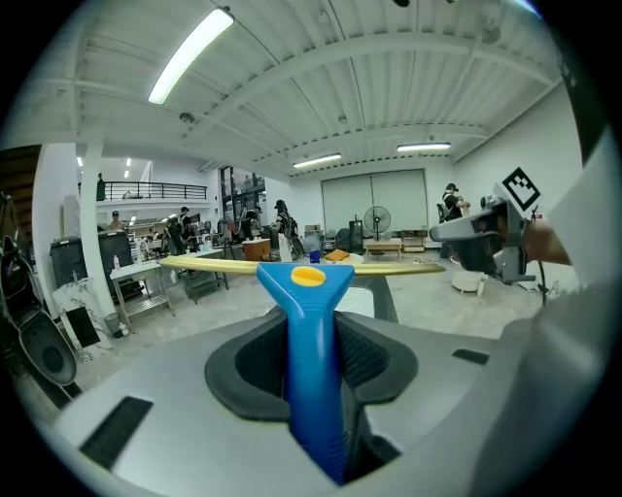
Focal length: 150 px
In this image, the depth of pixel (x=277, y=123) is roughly 2.11 m.
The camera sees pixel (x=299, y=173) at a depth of 5.03 m.
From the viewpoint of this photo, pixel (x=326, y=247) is 5.04 m away.
